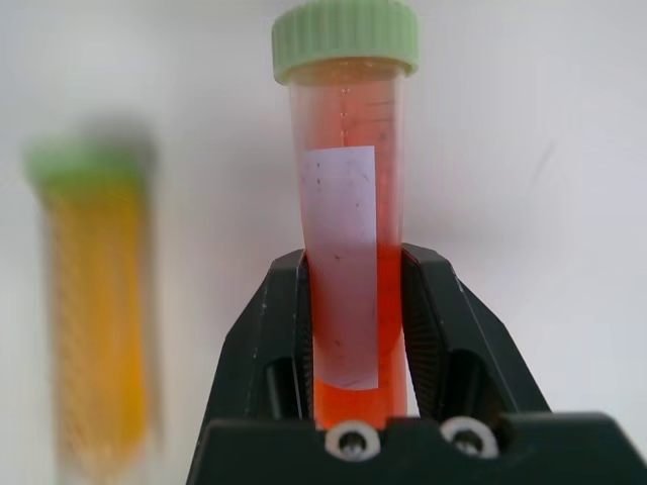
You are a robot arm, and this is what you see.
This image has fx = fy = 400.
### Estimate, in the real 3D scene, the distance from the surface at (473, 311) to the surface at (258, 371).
The Euclidean distance from the surface at (473, 311) to the surface at (258, 371) measures 0.038m.

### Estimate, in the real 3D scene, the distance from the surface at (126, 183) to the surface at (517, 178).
The Euclidean distance from the surface at (126, 183) to the surface at (517, 178) measures 0.143m.

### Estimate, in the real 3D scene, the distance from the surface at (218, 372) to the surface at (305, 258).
The Euclidean distance from the surface at (218, 372) to the surface at (305, 258) measures 0.037m.

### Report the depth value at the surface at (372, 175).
The camera sees the surface at (372, 175) at a depth of 0.081m.

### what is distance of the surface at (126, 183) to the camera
The estimated depth of the surface at (126, 183) from the camera is 0.149m.

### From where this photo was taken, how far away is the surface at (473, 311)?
The depth at the surface at (473, 311) is 0.069m.

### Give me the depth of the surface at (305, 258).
From the viewpoint of this photo, the surface at (305, 258) is 0.093m away.

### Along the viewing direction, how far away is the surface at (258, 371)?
From the lens, the surface at (258, 371) is about 0.062m away.

